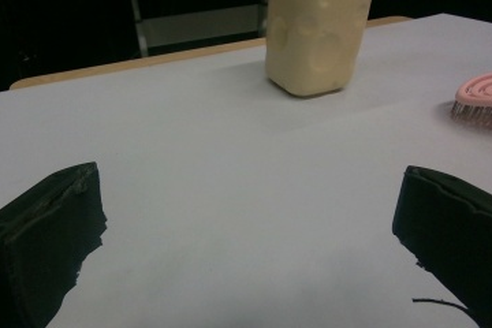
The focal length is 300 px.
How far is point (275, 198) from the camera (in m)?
0.211
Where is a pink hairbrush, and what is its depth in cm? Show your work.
Position in the image: (480, 110)
Edges: (480, 75), (480, 126)
Span in pixels = 126 - 75 = 51 px
Real span ≈ 5.0 cm
Distance from the camera = focal length * real span / span in pixels = 300 * 5.0 / 51 = 29.4 cm
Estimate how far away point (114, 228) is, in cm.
19.4
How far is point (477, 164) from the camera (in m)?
0.234
